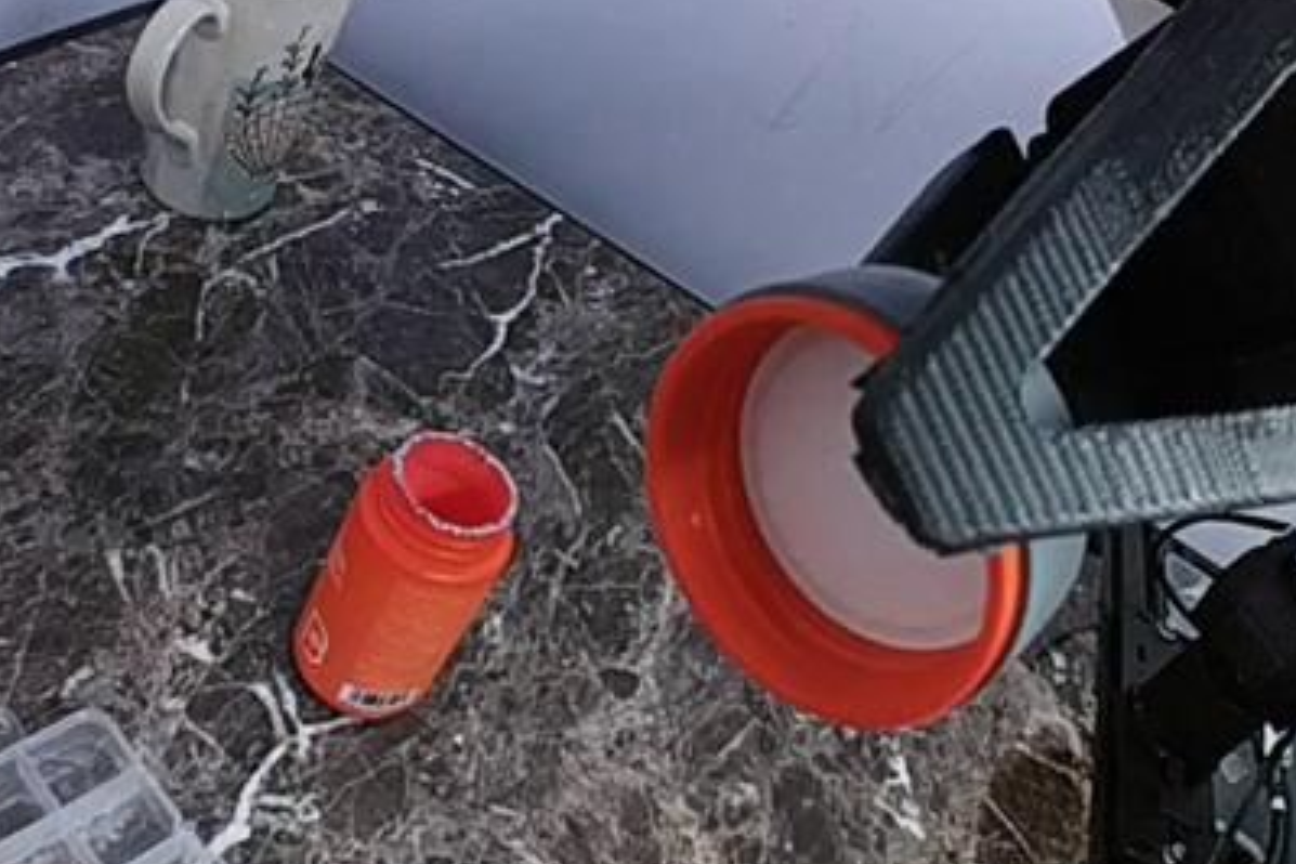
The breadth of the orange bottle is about 49 millimetres.
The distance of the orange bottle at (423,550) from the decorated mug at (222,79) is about 269 millimetres.
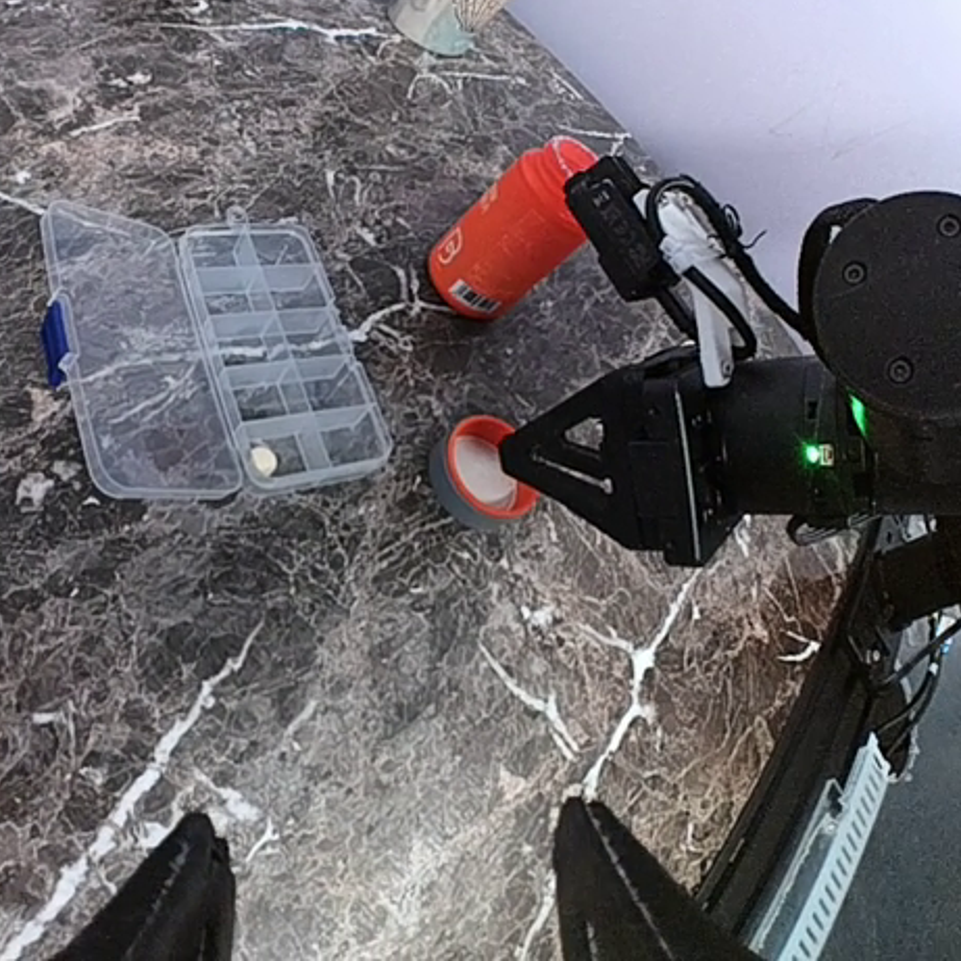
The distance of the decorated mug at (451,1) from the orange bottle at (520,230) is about 274 millimetres.
